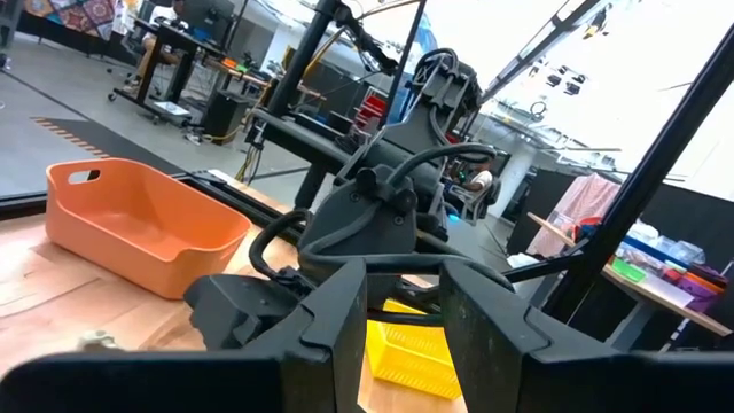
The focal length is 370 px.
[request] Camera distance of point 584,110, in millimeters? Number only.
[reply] 4451
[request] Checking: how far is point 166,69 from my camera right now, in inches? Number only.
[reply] 164.5
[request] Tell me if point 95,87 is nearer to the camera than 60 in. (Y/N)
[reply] N.
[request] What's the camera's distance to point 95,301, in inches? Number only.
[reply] 14.2
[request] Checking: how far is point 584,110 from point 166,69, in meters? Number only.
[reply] 4.914
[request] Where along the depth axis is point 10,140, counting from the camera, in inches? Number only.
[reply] 87.4
